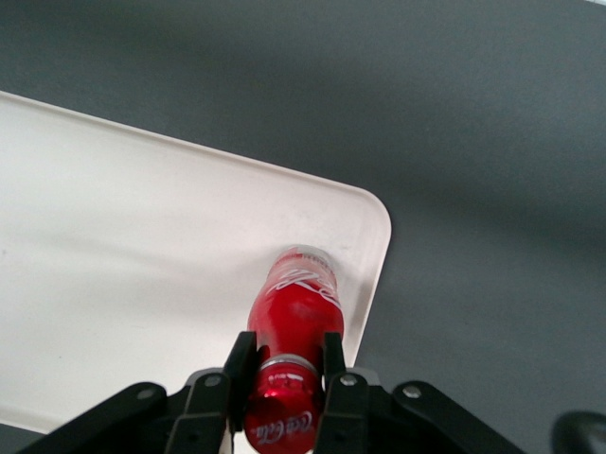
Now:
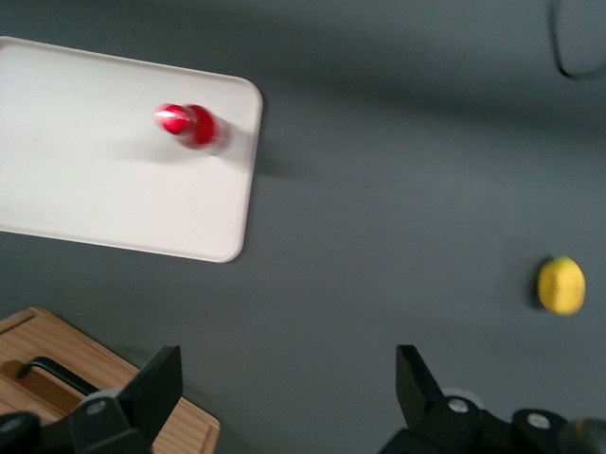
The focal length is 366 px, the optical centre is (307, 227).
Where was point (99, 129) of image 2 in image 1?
[113, 249]
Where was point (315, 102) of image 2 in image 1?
[479, 237]
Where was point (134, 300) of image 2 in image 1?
out of view
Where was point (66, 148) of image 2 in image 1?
[54, 276]
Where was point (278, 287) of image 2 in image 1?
out of view
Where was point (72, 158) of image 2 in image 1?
[61, 292]
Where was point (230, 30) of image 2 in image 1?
[351, 109]
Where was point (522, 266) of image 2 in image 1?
out of view
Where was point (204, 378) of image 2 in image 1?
out of view
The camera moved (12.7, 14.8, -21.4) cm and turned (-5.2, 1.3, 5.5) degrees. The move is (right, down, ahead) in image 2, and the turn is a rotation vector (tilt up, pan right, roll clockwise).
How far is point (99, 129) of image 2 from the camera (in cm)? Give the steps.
Match in image 1: (113, 249)
Lens distortion: small
Without the rotation = (113, 249) rotated by (5.2, -1.3, -5.5) degrees = (104, 235)
Shift in y = 235 - 129 = 106 px
Pixels from centre = 235 - 227 = 8 px
Depth = (focal length × move down - pixels from centre × move ahead) / shift = (366 × 14.8 - 8 × (-21.4)) / 106 = (5416.8 - (-171.2)) / 106 = 5588 / 106 = 52.7 cm
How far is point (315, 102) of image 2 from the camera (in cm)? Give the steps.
Match in image 1: (479, 237)
Lens distortion: small
Without the rotation = (479, 237) rotated by (5.2, -1.3, -5.5) degrees = (468, 188)
Shift in x = 468 - 315 = 153 px
Pixels from centre = 468 - 307 = 161 px
Depth = (focal length × move right - pixels from centre × move ahead) / shift = (366 × 12.7 - 161 × (-21.4)) / 153 = (4648.2 - (-3445.4)) / 153 = 8093.6 / 153 = 52.9 cm
